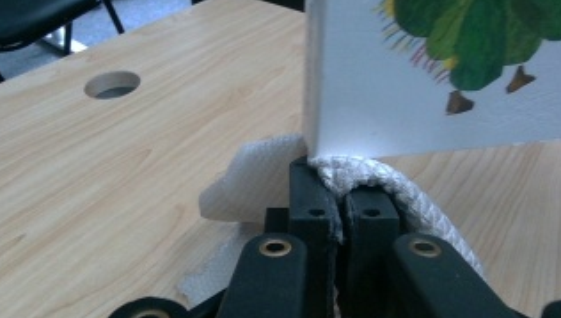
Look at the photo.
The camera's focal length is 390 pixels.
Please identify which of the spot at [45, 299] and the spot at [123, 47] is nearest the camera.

The spot at [45, 299].

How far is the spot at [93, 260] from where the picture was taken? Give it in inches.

8.7 inches.

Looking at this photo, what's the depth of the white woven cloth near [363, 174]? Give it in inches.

3.7 inches.

